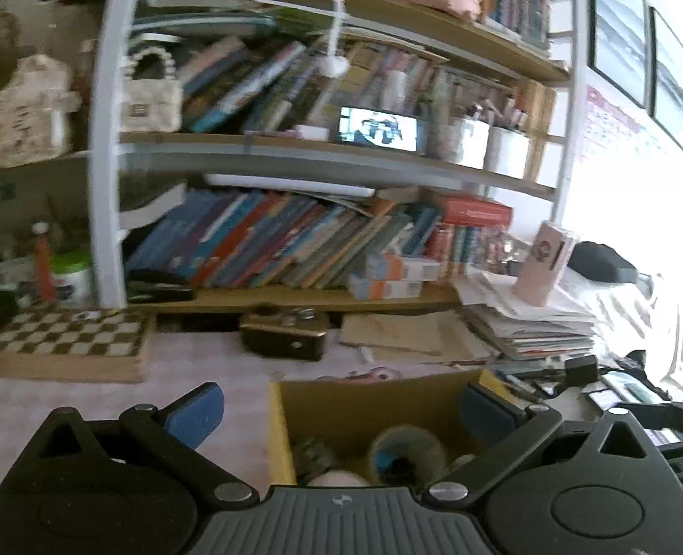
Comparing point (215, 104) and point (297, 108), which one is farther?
point (297, 108)

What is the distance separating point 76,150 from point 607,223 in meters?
1.825

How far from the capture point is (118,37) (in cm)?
38.7

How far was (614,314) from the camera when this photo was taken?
1.102 metres

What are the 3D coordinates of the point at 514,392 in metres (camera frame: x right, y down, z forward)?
(0.285, 0.185, 0.534)

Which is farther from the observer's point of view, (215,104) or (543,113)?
(543,113)

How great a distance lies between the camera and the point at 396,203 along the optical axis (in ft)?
2.516

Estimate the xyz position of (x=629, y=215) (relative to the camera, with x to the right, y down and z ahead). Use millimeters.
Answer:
(1386, -321, 1350)

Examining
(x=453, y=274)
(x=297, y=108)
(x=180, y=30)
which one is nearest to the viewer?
(x=180, y=30)

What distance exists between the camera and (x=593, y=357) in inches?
21.12

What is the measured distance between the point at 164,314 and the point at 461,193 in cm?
76.0

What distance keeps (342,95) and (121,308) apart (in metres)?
0.545

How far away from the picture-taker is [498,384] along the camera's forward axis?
358 millimetres

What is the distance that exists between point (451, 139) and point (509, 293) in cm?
33.1

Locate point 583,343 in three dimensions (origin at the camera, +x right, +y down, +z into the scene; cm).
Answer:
(51.7, 13.3, 65.3)

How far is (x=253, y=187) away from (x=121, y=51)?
13.06 inches

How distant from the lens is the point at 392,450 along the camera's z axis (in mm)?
348

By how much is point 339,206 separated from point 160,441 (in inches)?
25.75

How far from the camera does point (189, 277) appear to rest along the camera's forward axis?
65.1cm

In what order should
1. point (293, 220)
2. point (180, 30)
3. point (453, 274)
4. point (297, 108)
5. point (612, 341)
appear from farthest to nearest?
point (612, 341) → point (453, 274) → point (293, 220) → point (297, 108) → point (180, 30)

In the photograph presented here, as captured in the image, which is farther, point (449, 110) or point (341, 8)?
point (449, 110)

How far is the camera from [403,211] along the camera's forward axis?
0.762 m

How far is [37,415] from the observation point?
0.329m
